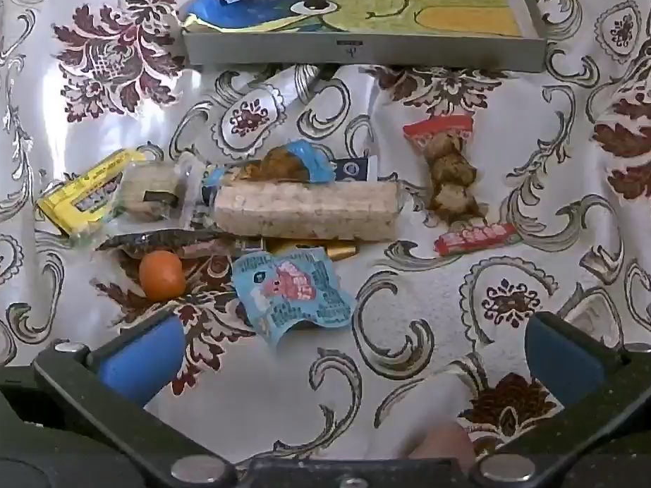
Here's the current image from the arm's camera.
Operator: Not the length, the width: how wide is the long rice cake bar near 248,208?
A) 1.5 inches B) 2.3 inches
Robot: A) 1.5 inches
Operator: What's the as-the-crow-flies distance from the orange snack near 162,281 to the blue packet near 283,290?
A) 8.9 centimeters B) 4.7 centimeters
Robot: A) 8.9 centimeters
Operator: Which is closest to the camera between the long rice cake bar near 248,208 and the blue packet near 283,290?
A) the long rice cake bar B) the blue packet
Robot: B) the blue packet
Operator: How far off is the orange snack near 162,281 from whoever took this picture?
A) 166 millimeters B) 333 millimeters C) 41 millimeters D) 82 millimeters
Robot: B) 333 millimeters
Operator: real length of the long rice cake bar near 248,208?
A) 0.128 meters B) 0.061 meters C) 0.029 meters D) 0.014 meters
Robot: A) 0.128 meters
